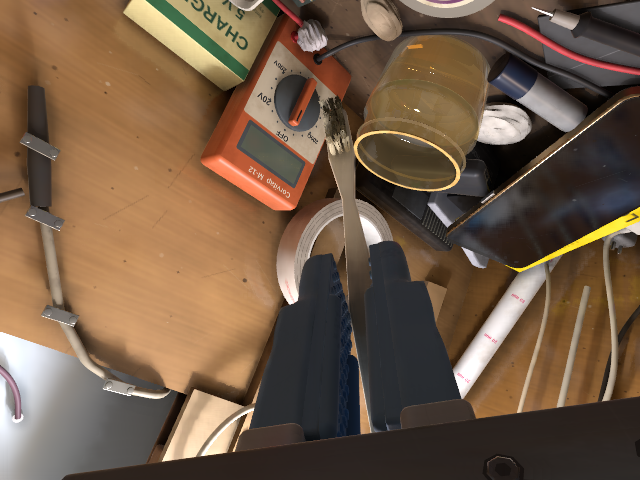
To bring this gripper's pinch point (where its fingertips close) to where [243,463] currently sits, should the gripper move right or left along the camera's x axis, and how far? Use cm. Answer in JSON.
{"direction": "left", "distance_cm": 2.5}

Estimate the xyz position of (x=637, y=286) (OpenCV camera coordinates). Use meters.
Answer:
(0.247, 0.036, 0.338)

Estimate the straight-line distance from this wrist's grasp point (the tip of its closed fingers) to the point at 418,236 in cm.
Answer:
24.6

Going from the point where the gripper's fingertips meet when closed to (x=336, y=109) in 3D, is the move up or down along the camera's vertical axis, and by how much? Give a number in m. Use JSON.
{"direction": "up", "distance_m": 0.072}

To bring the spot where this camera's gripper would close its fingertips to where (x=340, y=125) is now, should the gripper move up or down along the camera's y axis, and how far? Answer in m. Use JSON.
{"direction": "up", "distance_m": 0.062}

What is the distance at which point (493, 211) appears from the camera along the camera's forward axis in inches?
11.98

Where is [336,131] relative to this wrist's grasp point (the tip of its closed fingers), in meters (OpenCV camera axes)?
(-0.007, -0.059, 0.024)

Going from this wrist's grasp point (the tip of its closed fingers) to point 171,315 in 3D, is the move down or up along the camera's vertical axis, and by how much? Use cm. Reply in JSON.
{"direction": "down", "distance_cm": 3.0}

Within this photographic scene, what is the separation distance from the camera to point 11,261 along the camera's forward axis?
0.212 meters

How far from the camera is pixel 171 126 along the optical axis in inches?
10.12

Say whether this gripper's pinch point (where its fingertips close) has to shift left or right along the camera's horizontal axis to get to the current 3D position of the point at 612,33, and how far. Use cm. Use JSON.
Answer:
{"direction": "right", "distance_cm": 11.6}

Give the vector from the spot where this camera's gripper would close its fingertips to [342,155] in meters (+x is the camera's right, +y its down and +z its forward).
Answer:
(-0.005, -0.050, 0.027)

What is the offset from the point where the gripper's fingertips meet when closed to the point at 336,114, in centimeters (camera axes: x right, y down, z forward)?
(-0.7, -6.9, 3.3)

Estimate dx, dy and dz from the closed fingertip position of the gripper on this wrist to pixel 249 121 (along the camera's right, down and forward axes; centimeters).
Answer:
(-5.5, -8.4, 9.8)

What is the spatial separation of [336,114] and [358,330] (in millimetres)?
92

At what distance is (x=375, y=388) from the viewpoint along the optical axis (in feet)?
0.284

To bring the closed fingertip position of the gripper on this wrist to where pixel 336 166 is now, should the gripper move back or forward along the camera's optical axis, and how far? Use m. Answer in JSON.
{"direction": "forward", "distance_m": 0.026}

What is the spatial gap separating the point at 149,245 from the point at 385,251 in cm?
16.6

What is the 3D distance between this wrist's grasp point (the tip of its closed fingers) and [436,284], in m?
0.270
